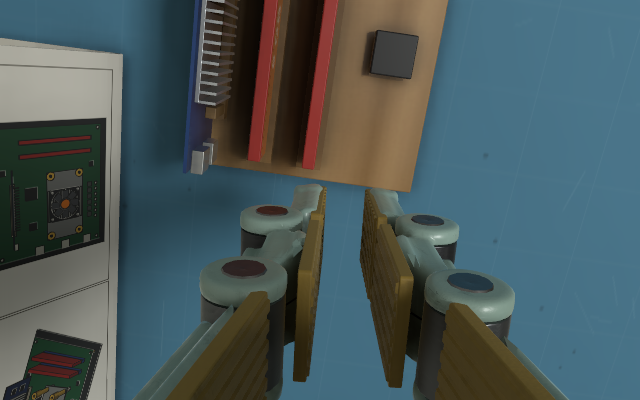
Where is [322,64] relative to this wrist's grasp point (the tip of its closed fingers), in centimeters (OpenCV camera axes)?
(-0.8, -8.6, 6.9)

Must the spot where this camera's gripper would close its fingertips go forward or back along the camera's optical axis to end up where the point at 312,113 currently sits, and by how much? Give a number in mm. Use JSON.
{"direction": "forward", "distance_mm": 76}

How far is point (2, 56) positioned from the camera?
247 mm

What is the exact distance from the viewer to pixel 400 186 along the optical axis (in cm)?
32.1

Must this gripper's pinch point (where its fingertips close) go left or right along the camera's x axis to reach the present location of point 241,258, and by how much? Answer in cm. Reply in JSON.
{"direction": "left", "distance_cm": 2.9}

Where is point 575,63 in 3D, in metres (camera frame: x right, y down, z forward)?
(0.151, -0.081, 0.307)

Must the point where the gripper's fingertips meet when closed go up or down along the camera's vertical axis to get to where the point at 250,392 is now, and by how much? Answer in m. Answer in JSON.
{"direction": "down", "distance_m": 0.025}

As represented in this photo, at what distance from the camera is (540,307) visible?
1.151 ft

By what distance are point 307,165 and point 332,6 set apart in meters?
0.083

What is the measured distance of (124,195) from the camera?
33.3 centimetres

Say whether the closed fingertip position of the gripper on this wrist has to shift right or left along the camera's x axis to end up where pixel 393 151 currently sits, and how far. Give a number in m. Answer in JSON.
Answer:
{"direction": "right", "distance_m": 0.035}

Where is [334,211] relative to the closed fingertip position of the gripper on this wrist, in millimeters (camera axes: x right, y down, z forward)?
(0, -9, 135)

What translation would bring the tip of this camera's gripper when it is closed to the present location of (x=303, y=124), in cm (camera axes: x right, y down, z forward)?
(-1.9, -6.0, 10.4)

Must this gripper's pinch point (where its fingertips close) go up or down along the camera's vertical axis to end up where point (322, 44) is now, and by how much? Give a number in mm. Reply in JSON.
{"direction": "up", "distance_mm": 96}

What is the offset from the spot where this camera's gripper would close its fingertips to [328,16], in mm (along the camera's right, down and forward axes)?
(-5, -109, 63)

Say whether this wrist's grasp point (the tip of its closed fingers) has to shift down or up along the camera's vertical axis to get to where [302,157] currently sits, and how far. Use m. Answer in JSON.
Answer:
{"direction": "up", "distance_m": 0.041}

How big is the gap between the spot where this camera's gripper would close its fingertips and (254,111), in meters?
0.108

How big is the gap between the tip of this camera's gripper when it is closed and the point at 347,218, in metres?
0.136
